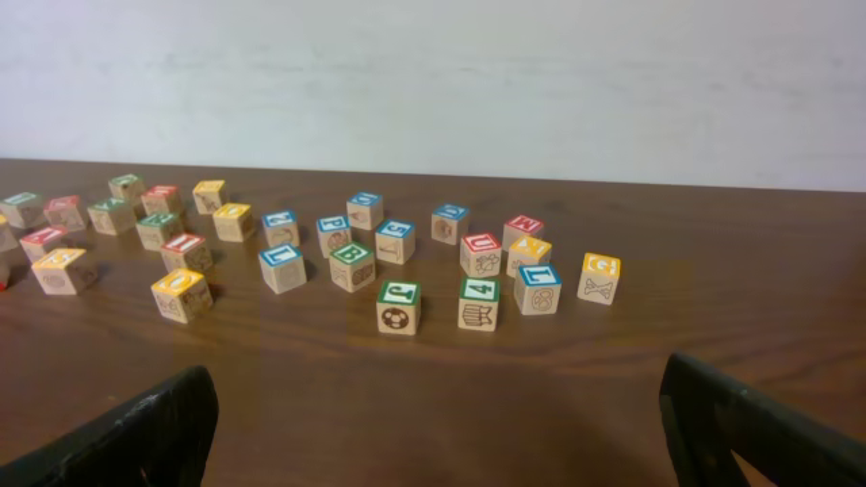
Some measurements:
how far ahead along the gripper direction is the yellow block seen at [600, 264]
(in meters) Approx. 0.267 m.
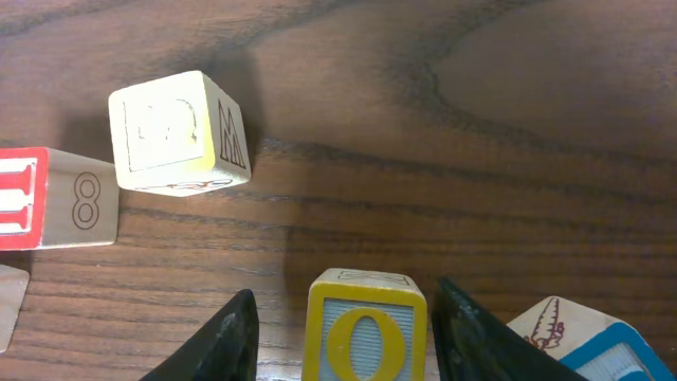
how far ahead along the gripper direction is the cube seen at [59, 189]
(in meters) Approx. 0.021 m.
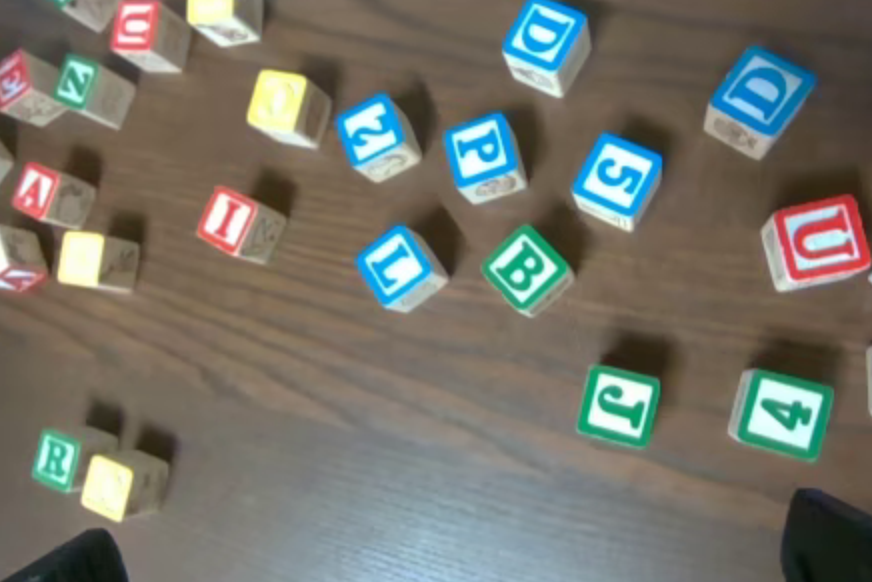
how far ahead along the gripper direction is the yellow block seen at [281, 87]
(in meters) Approx. 0.288 m.
